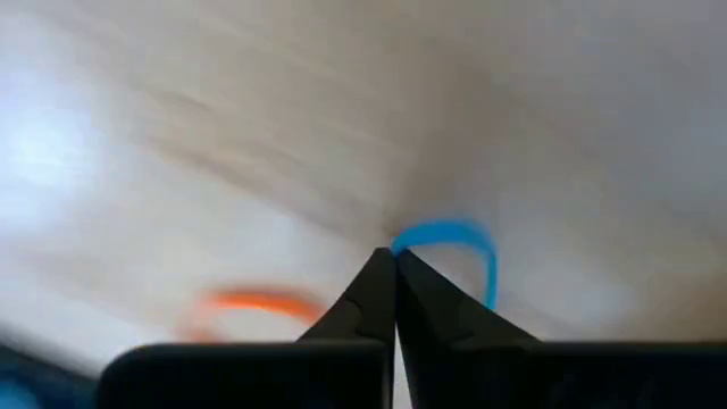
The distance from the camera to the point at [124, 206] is 12cm.
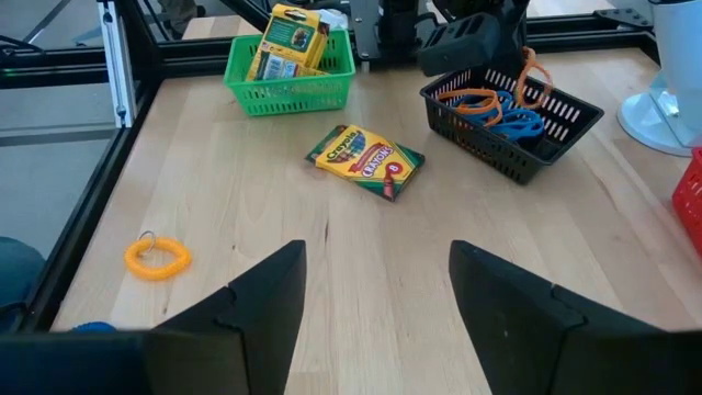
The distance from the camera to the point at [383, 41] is 51cm.
